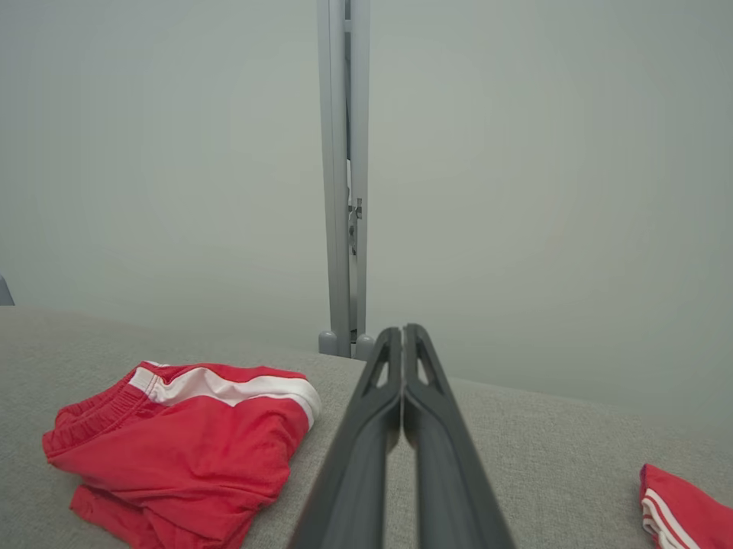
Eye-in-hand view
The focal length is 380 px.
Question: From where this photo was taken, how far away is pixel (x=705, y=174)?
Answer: Looks like 45.7 centimeters.

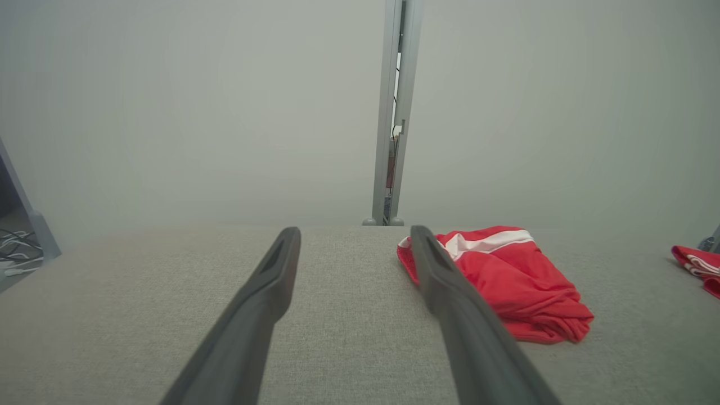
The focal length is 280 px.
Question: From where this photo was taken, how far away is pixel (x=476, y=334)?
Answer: Looks like 6.3 centimeters.

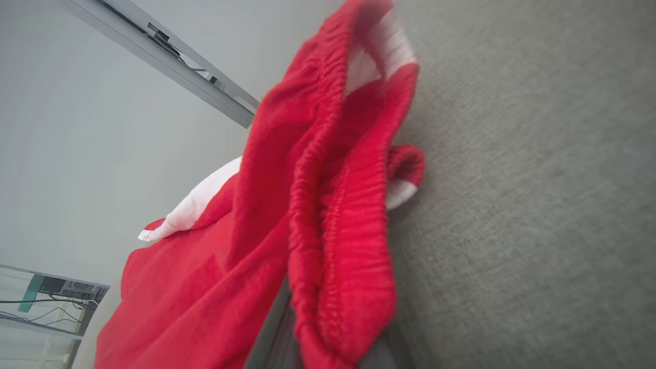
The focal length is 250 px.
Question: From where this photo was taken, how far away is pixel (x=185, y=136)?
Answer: Looks like 58.6 centimeters.

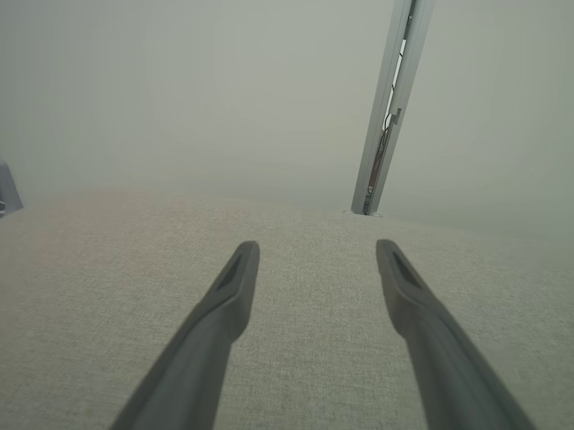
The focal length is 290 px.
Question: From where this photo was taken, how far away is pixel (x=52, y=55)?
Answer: Looks like 69.9 centimeters.

